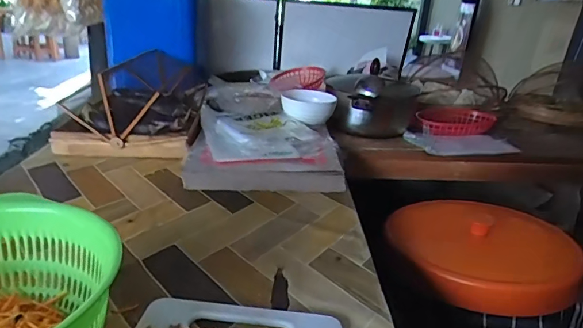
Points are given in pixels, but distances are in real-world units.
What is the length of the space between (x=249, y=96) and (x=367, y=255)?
55.2 cm

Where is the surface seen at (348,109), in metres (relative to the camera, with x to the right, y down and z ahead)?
(0.129, -0.125, 0.982)

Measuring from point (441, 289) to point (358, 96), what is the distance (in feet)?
1.452

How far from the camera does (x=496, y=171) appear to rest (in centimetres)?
100.2

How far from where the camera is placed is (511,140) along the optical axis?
105.6 centimetres

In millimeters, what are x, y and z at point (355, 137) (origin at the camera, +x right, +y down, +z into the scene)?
(151, -64, 1028)

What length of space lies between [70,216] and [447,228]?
2.186 feet

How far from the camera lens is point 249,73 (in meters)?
1.391

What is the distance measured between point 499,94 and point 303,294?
1015 millimetres

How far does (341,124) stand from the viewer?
3.338 ft

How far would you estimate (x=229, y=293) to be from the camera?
49.0 cm

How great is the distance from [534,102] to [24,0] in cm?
162.7

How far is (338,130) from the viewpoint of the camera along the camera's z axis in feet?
3.380

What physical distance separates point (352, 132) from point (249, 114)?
9.79 inches

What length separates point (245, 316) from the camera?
17.54 inches

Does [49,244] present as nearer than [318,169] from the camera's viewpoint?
Yes

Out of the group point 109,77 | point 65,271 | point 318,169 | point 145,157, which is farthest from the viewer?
point 109,77

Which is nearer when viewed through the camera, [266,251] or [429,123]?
[266,251]

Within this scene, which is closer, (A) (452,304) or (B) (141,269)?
(B) (141,269)

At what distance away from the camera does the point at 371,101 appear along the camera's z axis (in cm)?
96.6

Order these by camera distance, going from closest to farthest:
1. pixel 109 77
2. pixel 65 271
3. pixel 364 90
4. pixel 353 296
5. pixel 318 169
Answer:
pixel 65 271 < pixel 353 296 < pixel 318 169 < pixel 364 90 < pixel 109 77

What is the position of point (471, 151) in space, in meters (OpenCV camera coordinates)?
(0.412, -0.030, 0.991)

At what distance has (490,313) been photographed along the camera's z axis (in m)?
0.657
